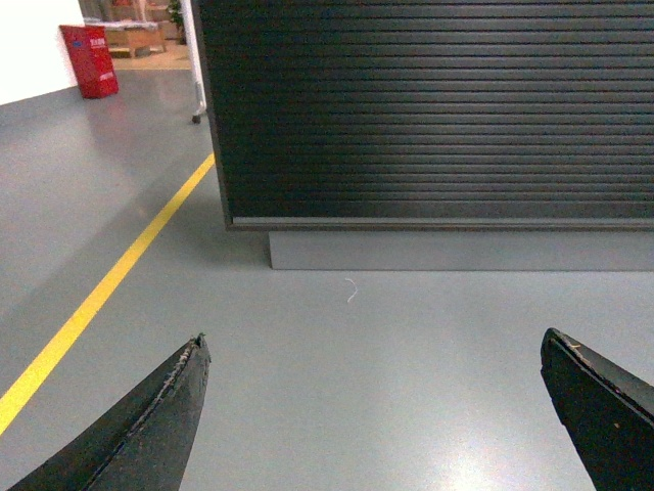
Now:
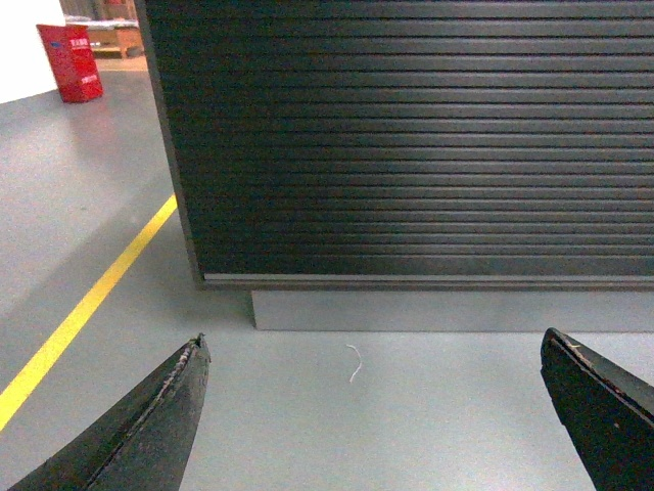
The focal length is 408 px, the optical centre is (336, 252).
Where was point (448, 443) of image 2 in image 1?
[430, 345]
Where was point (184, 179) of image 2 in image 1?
[222, 140]
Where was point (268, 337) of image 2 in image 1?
[284, 276]
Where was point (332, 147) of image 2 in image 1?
[338, 111]
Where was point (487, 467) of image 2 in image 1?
[461, 359]
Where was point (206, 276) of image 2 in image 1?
[235, 220]
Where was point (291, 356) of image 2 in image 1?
[304, 289]
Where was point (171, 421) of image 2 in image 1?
on the gripper
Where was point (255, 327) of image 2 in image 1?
[271, 267]
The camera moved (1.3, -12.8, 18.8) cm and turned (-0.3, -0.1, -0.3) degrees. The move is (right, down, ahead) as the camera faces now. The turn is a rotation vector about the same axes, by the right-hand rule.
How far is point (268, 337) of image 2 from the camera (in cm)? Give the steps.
Match in image 1: (284, 276)
Lens distortion: small
Without the rotation = (284, 276) rotated by (0.3, 0.1, 0.3) degrees = (285, 274)
Parallax in y = 274 - 337 = -63 px
Pixels from centre = 274 - 252 = 22 px
Depth = (focal length * move down - pixels from centre * move ahead) / parallax = (408 * (-12.8) - 22 * 18.8) / (-63) = (-5222.4 - 413.6) / (-63) = -5636 / (-63) = 89.5 cm
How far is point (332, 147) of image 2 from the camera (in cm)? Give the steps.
Match in image 1: (338, 111)
Lens distortion: small
Without the rotation = (338, 111) rotated by (0.3, 0.1, 0.3) degrees = (339, 109)
Parallax in y = 109 - 147 = -38 px
Pixels from centre = 109 - 252 = -143 px
Depth = (focal length * move down - pixels from centre * move ahead) / parallax = (408 * (-12.8) - (-143) * 18.8) / (-38) = (-5222.4 - (-2688.4)) / (-38) = -2534 / (-38) = 66.7 cm
